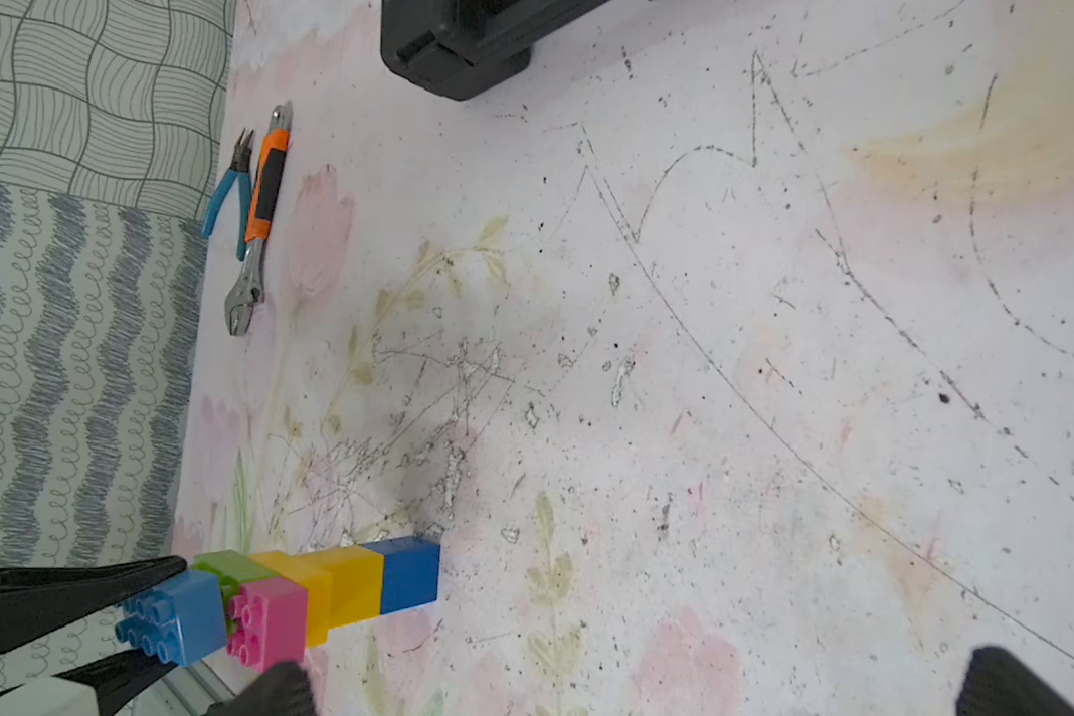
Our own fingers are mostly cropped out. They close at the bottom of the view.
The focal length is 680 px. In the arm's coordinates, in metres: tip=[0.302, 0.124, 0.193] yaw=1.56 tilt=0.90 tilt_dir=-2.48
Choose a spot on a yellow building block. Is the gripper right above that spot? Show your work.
Yellow building block: pixel (313, 578)
Spot straight below the gripper: (957, 555)
Gap right in the image ≈ -0.289 m
Gap up in the image ≈ -0.030 m
Image right, in the arm's axes = (cos(yaw), sin(yaw)) = (cos(1.56), sin(1.56)) = (0.011, 1.000)
Image up, in the arm's axes = (-sin(yaw), cos(yaw)) = (-1.000, 0.011)
Move = gap right × image right + gap up × image up = -0.289 × (0.011, 1.000) + (-0.030) × (-1.000, 0.011) = (0.027, -0.289) m
New position = tip + move = (0.302, 0.124) + (0.027, -0.289) = (0.329, -0.165) m
Distance to move = √(0.027² + (-0.289)²) = 0.290 m
Lined up (within 0.02 m)? 0.290 ≥ 0.02, so no
